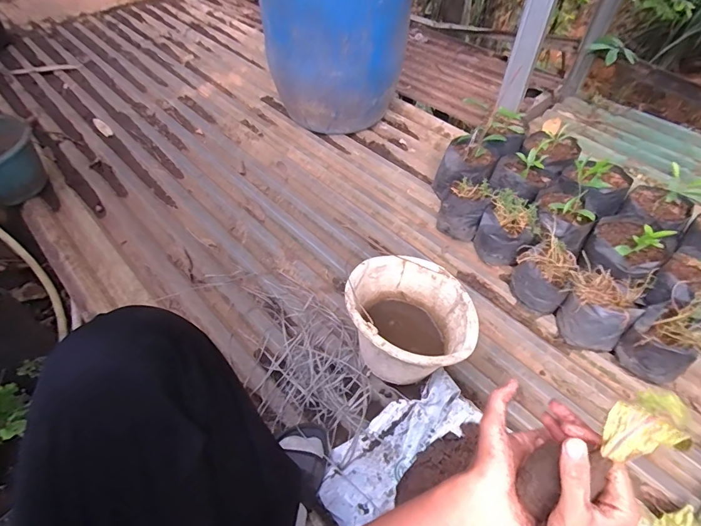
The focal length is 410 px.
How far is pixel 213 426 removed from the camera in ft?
1.174

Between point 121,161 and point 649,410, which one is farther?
point 121,161

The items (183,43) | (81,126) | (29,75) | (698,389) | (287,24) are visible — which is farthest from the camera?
(183,43)

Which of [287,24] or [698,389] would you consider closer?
[698,389]

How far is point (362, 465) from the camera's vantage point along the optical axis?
0.681 metres

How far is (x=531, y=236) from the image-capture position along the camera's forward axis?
3.101 ft

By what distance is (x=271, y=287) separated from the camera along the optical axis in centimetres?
95.2

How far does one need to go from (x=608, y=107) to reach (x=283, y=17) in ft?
3.903

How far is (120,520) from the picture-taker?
31.6 cm

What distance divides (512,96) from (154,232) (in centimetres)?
108.4

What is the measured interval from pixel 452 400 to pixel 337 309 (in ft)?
1.061

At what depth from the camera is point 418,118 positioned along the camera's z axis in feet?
4.796

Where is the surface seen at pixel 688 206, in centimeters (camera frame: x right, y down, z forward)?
(78.4, -13.0, 94.4)

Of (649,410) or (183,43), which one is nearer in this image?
(649,410)

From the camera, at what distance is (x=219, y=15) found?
2.066 m

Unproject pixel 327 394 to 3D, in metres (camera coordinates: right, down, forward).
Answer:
(-0.045, 0.254, 0.785)

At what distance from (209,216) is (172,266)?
0.652ft

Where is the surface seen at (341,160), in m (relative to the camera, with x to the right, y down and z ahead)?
(-0.029, -0.329, 1.305)

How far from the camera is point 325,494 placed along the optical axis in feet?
2.166

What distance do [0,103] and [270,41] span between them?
999 millimetres

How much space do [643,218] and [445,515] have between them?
851 mm

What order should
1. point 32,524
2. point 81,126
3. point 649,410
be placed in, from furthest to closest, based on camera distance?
point 81,126
point 649,410
point 32,524

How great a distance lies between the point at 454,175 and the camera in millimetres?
1095
